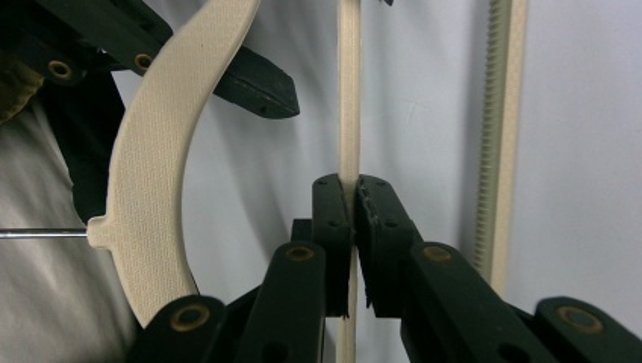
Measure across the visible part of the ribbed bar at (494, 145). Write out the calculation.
Physical size: about 1.1 cm
Endpoints: (482, 145), (515, 147)
Apparent size = sqrt((515 - 482)^2 + (147 - 145)^2) = 33 px
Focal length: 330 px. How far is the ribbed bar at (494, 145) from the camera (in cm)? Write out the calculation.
Distance from the camera = focal length * physical size / apparent size = 330 * 1.1 / 33 = 11.0 cm
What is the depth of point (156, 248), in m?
0.091
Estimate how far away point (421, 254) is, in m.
0.066
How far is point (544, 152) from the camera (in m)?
0.115
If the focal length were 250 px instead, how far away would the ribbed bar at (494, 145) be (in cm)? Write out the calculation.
Distance from the camera = focal length * physical size / apparent size = 250 * 1.1 / 33 = 8.3 cm
